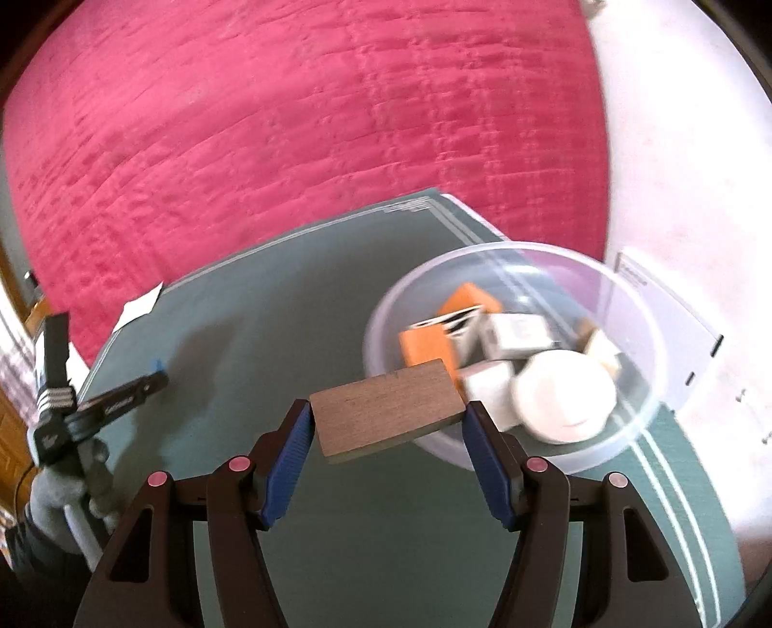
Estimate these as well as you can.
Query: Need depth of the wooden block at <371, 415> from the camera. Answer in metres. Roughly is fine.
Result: Approximately 0.11 m.
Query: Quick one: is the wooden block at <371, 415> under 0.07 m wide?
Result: Yes.
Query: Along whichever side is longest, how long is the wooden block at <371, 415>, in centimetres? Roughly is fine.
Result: Approximately 6 cm.
